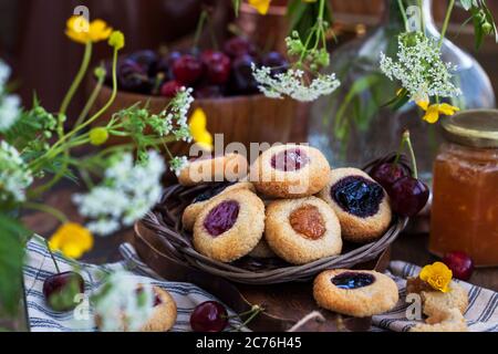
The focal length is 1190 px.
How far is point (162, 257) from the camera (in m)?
0.804
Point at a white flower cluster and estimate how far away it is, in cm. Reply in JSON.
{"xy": [123, 194], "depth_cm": 58.2}
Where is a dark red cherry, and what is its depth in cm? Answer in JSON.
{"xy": [63, 290], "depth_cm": 73.6}
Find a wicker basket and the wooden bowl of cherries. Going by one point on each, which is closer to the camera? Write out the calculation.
Wicker basket: at (248, 264), depth ≈ 75.7 cm
Wooden bowl of cherries: at (210, 90), depth ≈ 97.4 cm
Comparison: 75.7 < 97.4
Answer: wicker basket
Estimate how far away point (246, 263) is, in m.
0.759
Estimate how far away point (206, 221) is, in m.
0.765
